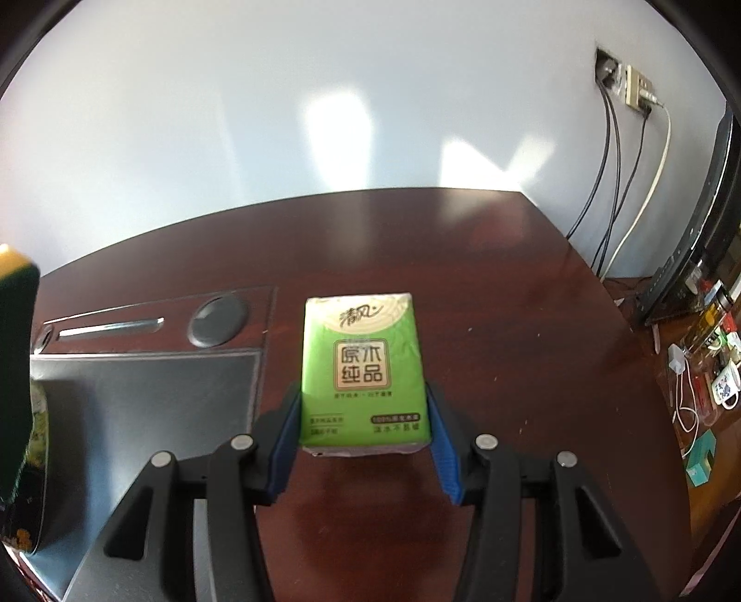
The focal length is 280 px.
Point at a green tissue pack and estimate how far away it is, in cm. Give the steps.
Location: (364, 400)
Endpoints: (301, 378), (422, 372)
Span in pixels = sqrt((422 - 301)^2 + (378 - 372)^2) = 121 px
Actual span ≈ 4.5 cm
Distance = focal length * actual span / span in pixels = 280 * 4.5 / 121 = 10.4 cm
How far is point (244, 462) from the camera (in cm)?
6.7
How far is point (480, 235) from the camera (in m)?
0.269
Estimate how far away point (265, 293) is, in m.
0.221
